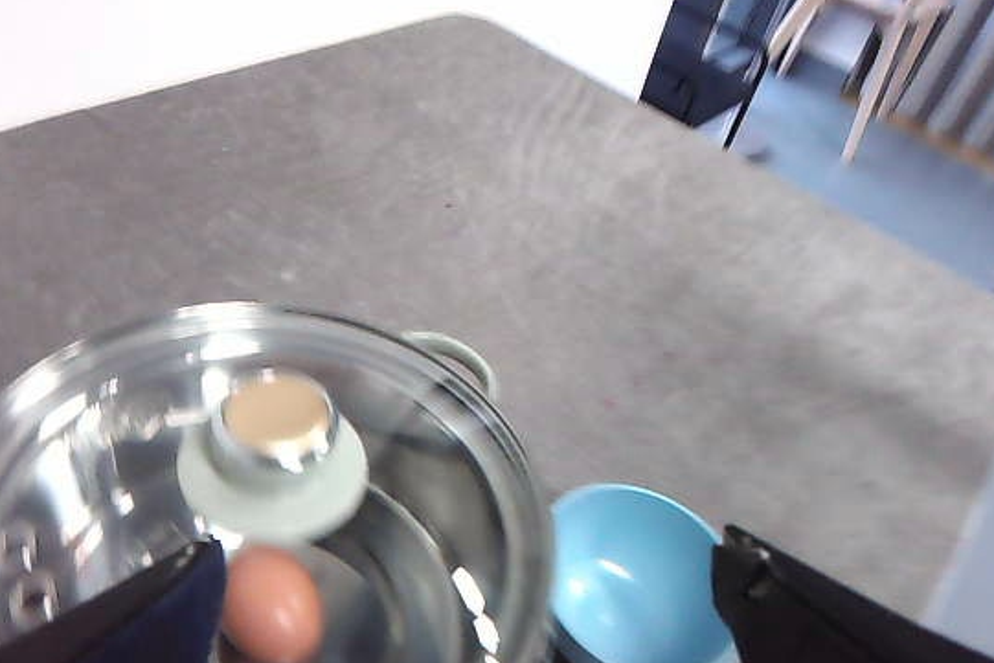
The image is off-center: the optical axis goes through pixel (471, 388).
Using the camera's axis convention (x right, y down, z forward), give the vector in meters that goes from the gripper's fingertips to the brown egg.
-0.088, 0.076, 0.237
Give the lid's location relative to the fingertip point as (x, y, z) in meters; axes follow the camera with x right, y down, z forward.
-0.081, -0.014, 0.169
